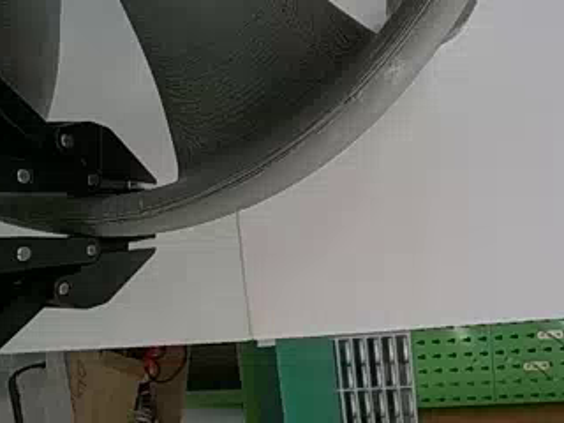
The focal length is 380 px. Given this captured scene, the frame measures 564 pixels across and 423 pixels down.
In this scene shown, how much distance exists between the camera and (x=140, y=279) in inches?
16.80

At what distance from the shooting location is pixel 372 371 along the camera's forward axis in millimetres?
1098

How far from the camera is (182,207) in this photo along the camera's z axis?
0.408 feet

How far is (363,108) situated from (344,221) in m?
0.284

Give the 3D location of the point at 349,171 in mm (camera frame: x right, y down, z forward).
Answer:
(69, -40, 381)

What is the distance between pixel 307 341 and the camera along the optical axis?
437 mm

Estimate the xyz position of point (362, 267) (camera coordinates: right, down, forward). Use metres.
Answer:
(0.082, 0.057, 0.383)

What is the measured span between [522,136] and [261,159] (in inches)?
13.40

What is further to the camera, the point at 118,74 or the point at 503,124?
the point at 118,74

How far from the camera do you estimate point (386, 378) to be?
3.579ft

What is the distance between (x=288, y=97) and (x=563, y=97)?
348 mm

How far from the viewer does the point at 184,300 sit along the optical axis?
0.419 m

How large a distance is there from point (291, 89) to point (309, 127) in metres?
0.029

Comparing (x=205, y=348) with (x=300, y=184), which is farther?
(x=205, y=348)

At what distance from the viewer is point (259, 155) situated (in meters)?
0.116

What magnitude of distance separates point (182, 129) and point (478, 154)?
0.315 metres

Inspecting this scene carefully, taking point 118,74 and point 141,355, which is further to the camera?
point 141,355

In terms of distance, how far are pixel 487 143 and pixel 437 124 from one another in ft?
0.168

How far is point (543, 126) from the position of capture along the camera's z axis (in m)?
0.348

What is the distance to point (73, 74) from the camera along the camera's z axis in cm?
43.2

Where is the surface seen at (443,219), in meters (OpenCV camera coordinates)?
(0.160, 0.008, 0.367)

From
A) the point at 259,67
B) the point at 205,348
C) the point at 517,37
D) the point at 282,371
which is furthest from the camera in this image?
the point at 205,348

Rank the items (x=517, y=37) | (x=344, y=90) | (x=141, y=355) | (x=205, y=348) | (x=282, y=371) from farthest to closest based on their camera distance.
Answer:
(x=205, y=348), (x=141, y=355), (x=282, y=371), (x=517, y=37), (x=344, y=90)
